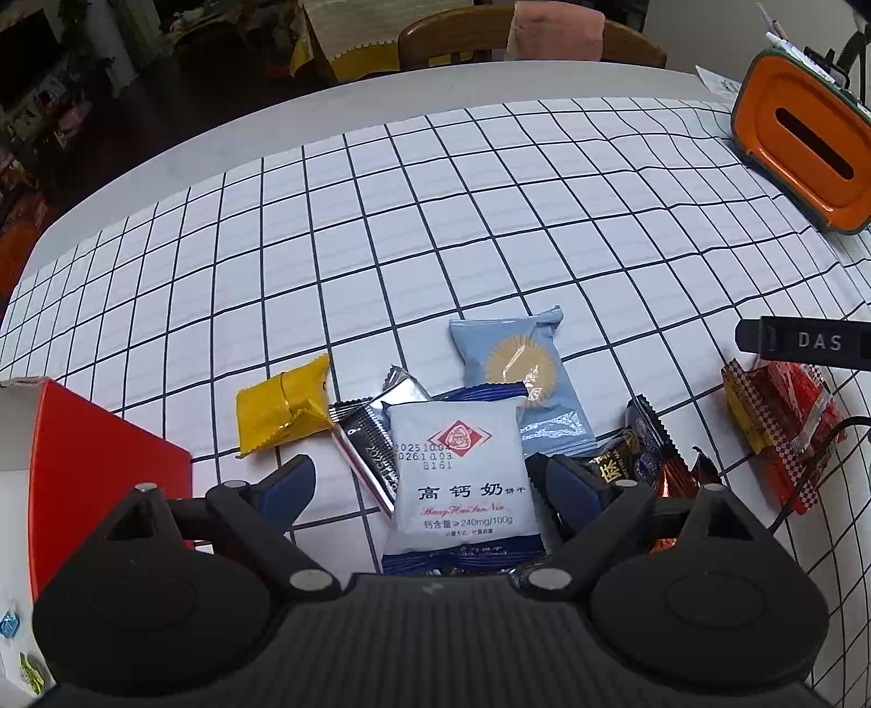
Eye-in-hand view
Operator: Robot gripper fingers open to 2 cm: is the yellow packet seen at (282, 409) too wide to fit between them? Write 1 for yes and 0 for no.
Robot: 1
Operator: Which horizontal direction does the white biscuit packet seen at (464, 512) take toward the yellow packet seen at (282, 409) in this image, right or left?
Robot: Left
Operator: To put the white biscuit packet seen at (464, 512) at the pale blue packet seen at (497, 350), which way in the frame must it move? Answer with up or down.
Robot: Up
